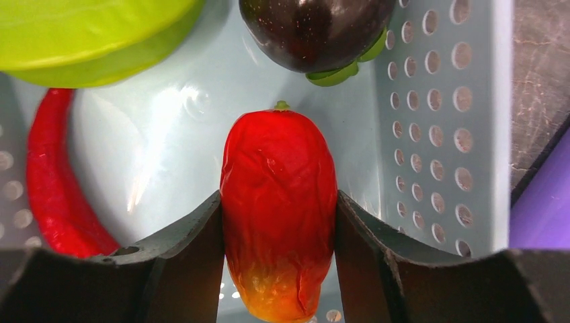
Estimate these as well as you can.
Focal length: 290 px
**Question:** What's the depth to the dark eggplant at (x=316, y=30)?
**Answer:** 109 millimeters

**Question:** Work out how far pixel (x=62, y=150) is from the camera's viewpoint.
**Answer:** 148 millimeters

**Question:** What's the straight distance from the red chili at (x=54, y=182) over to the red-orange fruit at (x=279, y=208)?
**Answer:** 115 millimeters

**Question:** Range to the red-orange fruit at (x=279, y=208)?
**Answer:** 112 millimeters

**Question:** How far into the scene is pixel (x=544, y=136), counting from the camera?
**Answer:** 185 millimeters

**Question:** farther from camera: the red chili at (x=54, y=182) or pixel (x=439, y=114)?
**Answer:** the red chili at (x=54, y=182)

